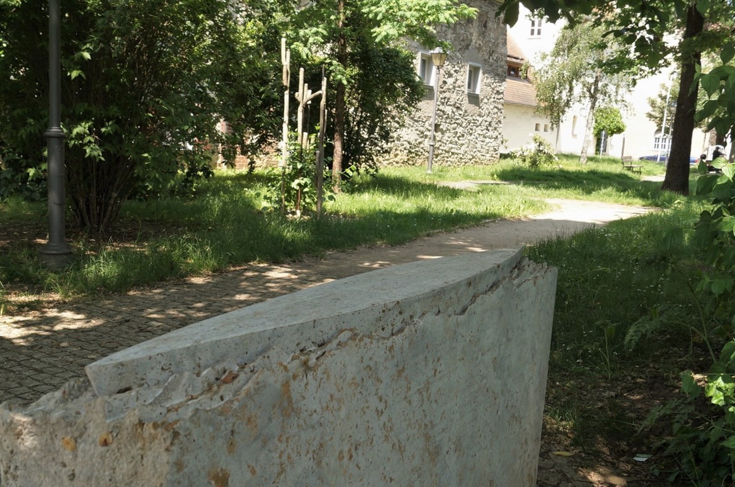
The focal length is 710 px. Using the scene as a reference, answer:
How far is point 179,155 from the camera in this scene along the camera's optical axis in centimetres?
842

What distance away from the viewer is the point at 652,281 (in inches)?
277

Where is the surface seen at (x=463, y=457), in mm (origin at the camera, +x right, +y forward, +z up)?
(339, 2513, -751)

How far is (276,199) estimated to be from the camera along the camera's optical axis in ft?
36.0

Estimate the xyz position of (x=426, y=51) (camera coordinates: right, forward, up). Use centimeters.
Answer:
(214, 2576, 692)

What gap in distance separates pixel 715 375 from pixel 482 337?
4.23ft

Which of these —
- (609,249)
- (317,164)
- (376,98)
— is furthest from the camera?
(376,98)

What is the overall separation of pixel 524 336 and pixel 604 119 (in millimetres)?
45405

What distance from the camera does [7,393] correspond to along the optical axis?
4.22 metres

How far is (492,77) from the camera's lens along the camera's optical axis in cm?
2953

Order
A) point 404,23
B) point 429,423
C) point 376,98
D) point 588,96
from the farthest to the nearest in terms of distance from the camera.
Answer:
point 588,96
point 376,98
point 404,23
point 429,423

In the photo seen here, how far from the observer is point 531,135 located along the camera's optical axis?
40303 millimetres

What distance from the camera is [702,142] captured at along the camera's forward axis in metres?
56.6

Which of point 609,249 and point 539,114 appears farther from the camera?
point 539,114

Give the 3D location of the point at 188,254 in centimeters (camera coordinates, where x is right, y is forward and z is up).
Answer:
(-195, 776, -12)

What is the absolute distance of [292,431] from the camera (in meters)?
1.75

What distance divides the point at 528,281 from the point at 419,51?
23419 millimetres

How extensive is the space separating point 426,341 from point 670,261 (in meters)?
6.08

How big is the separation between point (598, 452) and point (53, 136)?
18.8 ft

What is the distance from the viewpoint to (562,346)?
5466 millimetres

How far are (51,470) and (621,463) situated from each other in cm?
323

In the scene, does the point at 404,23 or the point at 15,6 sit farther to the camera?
the point at 404,23
